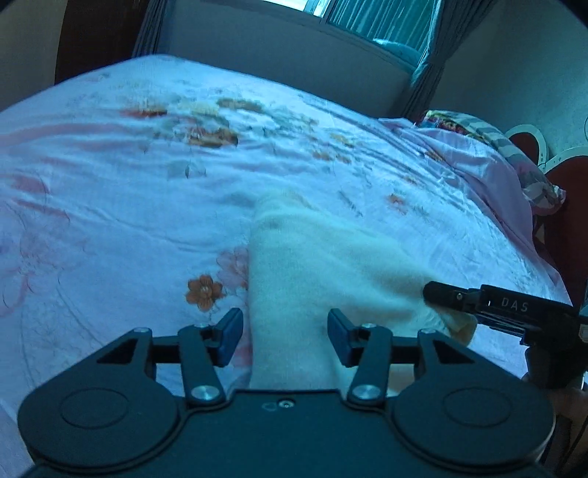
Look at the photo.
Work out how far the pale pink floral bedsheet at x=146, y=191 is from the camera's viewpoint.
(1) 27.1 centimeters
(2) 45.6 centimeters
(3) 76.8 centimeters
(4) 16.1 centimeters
1
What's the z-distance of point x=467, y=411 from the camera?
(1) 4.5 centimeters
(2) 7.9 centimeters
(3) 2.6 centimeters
1
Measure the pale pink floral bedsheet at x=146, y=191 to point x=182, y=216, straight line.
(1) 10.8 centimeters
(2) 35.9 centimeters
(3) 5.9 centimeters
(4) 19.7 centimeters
3
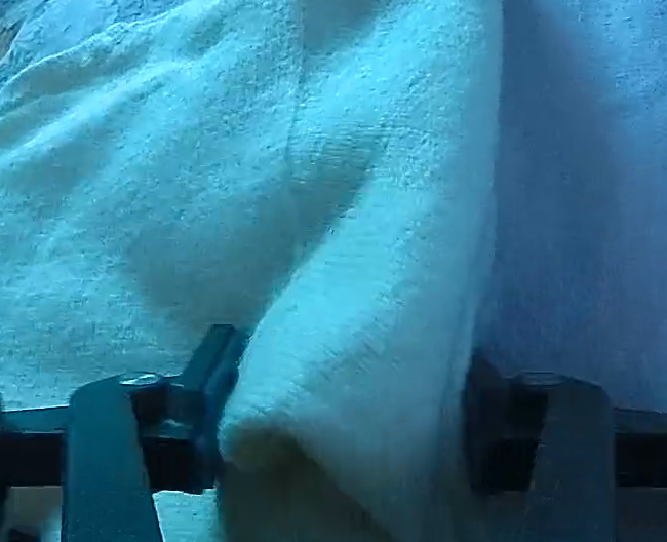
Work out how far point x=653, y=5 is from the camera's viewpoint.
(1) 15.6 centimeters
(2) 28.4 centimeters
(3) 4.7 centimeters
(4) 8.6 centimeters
1
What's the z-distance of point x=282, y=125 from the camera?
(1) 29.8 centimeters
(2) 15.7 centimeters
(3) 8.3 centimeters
2
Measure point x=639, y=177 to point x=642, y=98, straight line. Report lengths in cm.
1.9 centimeters.
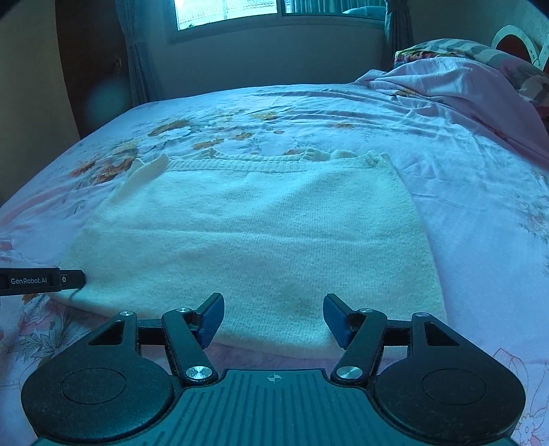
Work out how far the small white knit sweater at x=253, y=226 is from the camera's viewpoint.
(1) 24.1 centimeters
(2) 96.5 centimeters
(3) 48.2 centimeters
1
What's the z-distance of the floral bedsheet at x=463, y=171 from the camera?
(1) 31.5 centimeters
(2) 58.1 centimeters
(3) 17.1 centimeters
1
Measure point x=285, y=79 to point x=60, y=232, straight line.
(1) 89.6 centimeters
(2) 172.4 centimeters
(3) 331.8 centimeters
2
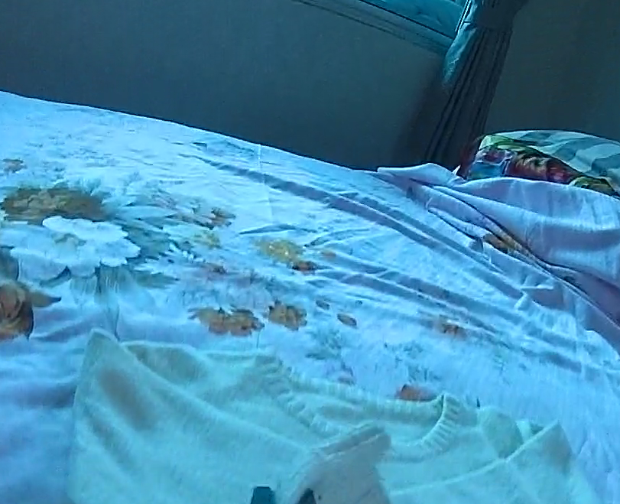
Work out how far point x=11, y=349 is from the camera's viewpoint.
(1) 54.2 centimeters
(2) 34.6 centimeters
2
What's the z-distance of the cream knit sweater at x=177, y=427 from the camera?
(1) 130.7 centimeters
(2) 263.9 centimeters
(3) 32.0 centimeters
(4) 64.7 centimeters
3
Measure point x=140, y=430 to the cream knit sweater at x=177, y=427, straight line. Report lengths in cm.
2.4 centimeters.
